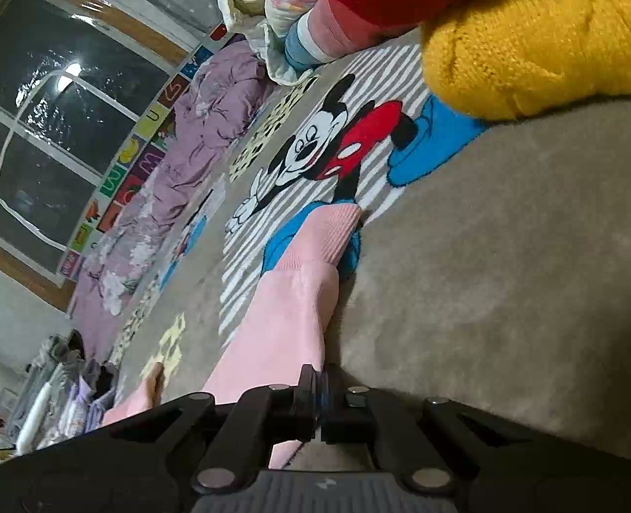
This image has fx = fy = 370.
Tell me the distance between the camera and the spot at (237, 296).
The distance between the lens and the spot at (237, 296) is 27.4 cm.
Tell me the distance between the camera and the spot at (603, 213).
The distance between the lens and the spot at (603, 213) is 7.8 cm.
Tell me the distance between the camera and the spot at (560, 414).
The distance between the lens and the spot at (560, 414) is 6.2 cm.
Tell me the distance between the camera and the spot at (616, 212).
The distance between the lens and the spot at (616, 212) is 7.5 cm.
